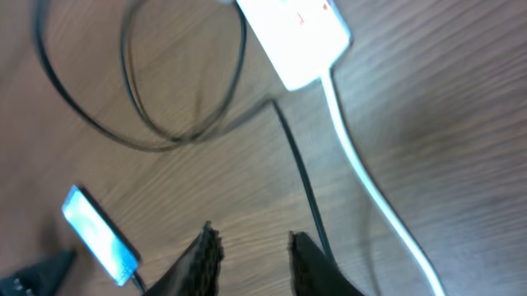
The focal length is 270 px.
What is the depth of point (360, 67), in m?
0.237
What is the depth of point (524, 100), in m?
0.198
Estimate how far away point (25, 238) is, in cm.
52.3
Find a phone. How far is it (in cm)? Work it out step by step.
Position in the image: (116, 255)
Edges: (68, 194), (132, 275)
Span in pixels = sqrt((132 - 68)^2 + (275 - 194)^2) = 103 px
Actual span ≈ 16.6 cm
Depth = focal length * actual span / span in pixels = 270 * 16.6 / 103 = 43.5 cm
